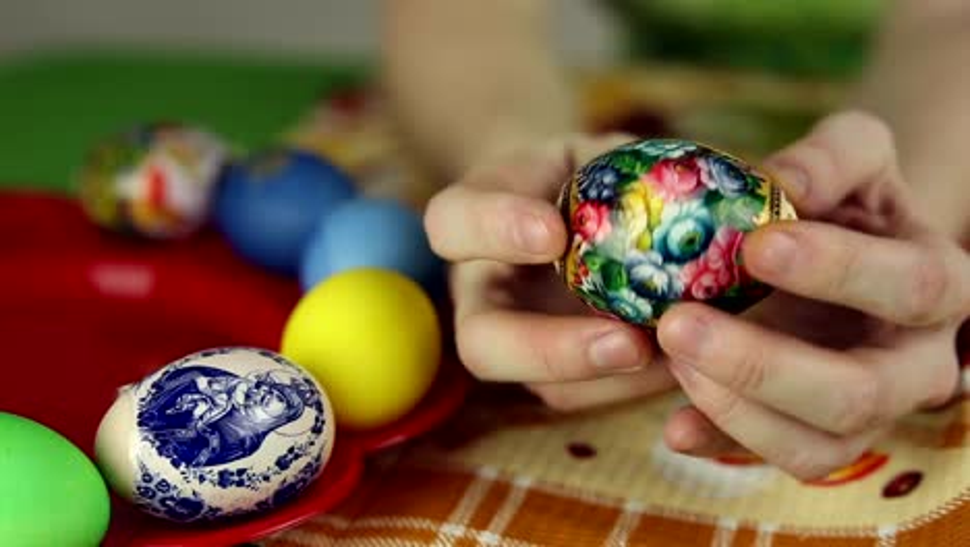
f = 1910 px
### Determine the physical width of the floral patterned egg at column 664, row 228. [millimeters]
38

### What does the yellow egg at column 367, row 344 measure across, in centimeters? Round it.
4

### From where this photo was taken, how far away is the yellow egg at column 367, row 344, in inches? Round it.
20

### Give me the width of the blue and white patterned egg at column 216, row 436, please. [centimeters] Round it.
4

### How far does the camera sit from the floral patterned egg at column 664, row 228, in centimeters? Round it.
45

